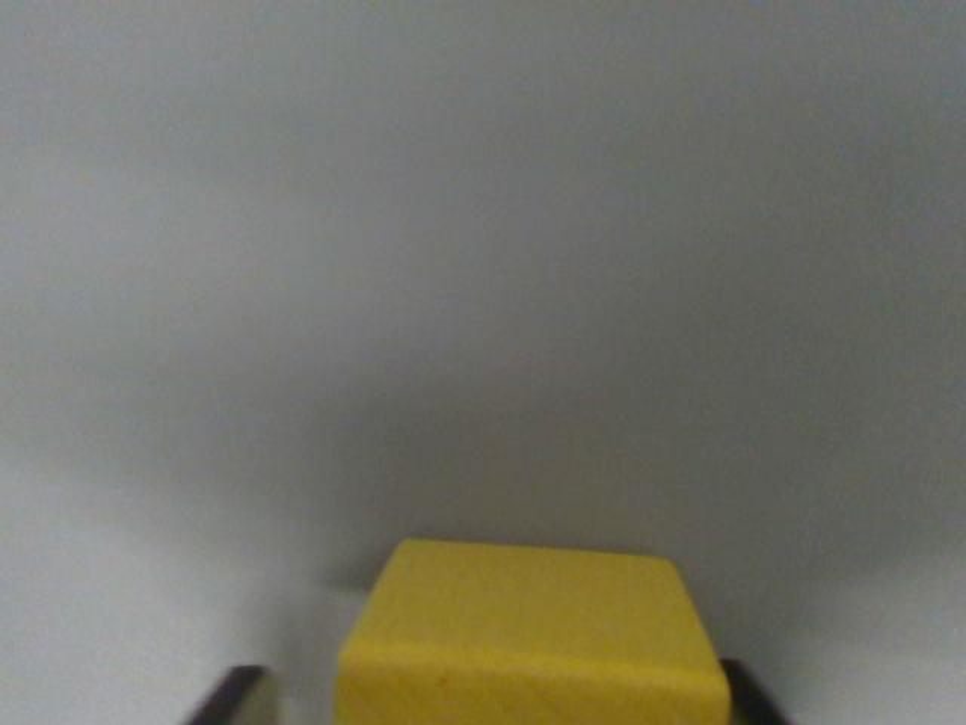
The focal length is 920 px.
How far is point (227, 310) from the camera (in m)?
0.14
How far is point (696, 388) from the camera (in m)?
0.14
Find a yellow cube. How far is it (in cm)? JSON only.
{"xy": [474, 633], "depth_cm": 10.2}
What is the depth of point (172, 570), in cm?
14.5
